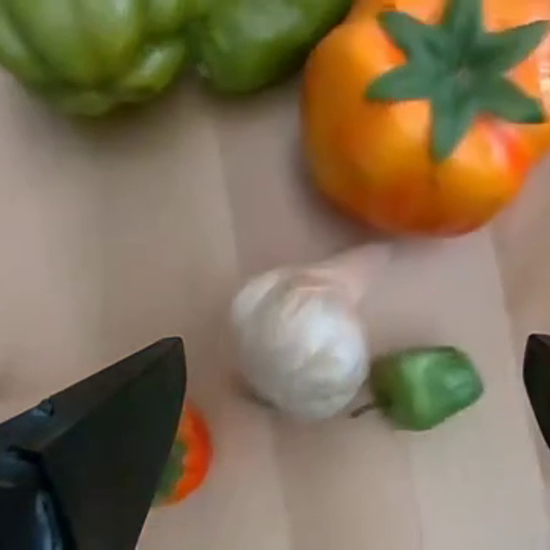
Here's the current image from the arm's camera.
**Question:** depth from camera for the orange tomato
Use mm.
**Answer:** 126 mm from the camera.

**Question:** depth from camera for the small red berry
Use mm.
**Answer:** 150 mm from the camera.

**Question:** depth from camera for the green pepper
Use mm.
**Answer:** 146 mm from the camera.

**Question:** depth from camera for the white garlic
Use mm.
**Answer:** 136 mm from the camera.

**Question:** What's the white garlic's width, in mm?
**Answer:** 40 mm or so.

